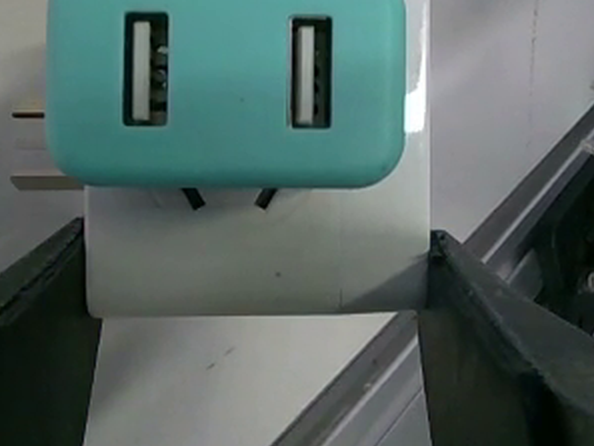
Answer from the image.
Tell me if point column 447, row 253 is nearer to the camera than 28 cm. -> Yes
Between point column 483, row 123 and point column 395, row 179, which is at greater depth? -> point column 483, row 123
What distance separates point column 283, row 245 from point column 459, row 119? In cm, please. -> 21.5
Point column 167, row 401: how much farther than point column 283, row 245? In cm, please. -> 7.4
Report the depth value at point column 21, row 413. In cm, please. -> 10.2
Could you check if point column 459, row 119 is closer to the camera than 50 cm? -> Yes
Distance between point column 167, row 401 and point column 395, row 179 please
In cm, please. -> 10.4
